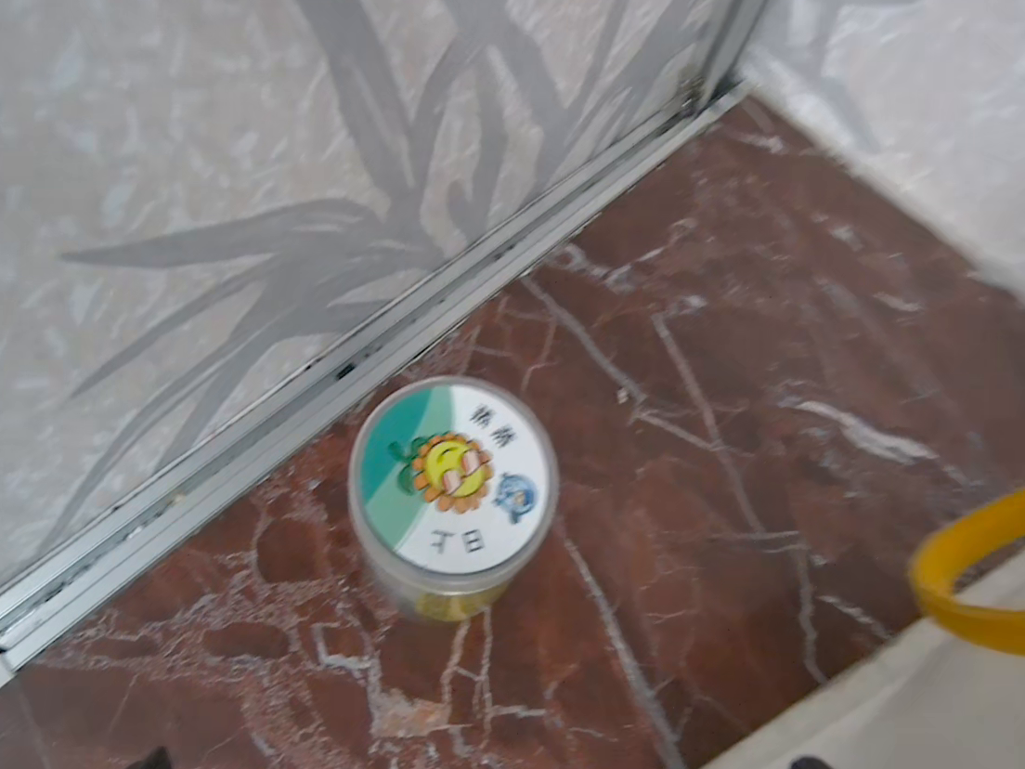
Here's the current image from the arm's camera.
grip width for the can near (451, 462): 8.8 cm.
